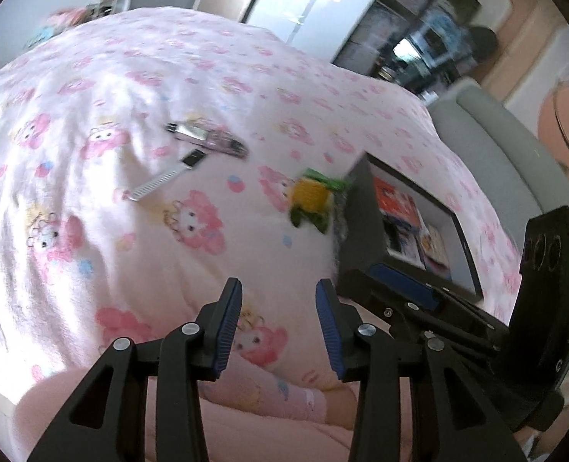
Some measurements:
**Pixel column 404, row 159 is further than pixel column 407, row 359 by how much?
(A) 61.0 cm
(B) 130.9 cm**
(A) 61.0 cm

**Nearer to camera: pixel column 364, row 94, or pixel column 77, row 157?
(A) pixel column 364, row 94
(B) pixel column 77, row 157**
(B) pixel column 77, row 157

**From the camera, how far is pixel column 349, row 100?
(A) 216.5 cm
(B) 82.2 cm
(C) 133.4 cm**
(B) 82.2 cm

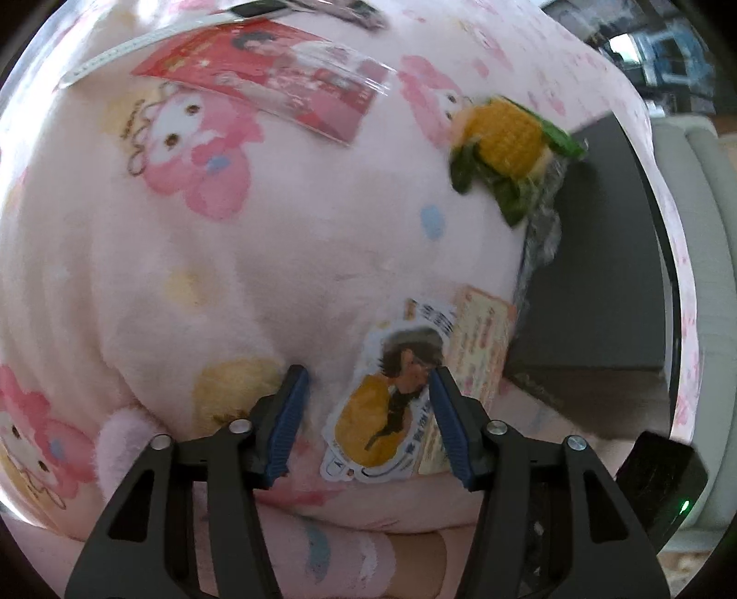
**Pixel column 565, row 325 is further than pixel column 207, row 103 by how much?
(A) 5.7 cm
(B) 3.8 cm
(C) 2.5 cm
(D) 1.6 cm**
(B) 3.8 cm

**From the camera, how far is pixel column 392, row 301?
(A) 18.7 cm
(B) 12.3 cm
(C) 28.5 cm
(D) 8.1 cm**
(B) 12.3 cm

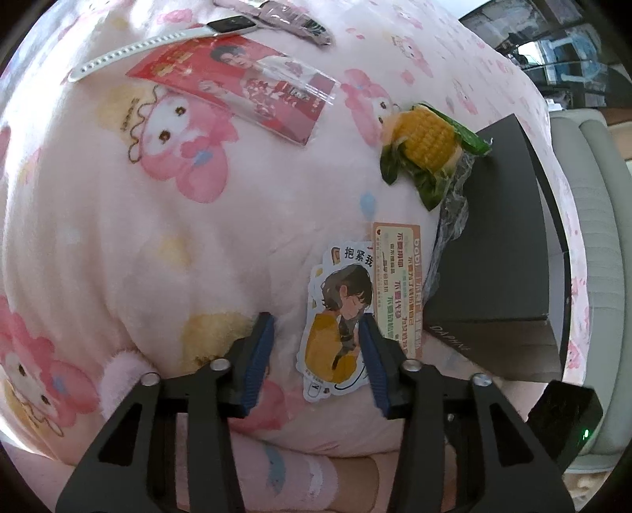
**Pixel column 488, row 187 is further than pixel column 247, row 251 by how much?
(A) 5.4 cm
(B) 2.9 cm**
(A) 5.4 cm

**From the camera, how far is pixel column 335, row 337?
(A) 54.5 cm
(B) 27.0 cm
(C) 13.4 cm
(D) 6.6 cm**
(C) 13.4 cm

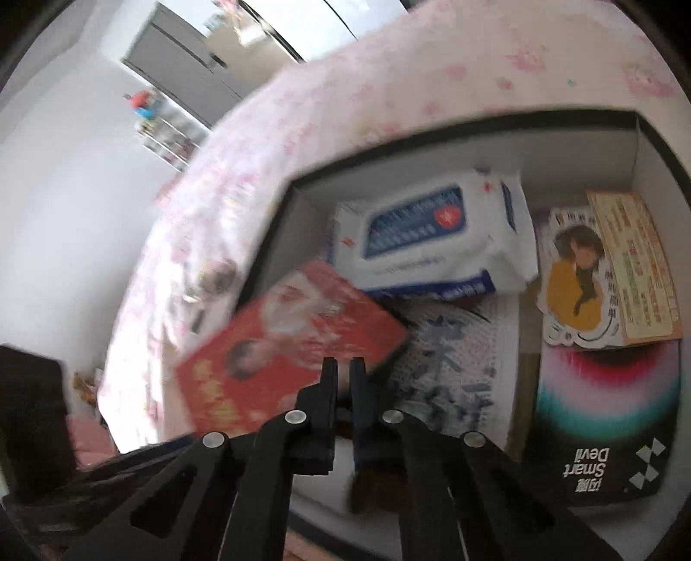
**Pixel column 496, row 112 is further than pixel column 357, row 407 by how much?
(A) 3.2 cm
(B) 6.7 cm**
(A) 3.2 cm

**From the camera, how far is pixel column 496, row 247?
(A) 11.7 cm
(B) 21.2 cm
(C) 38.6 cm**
(A) 11.7 cm

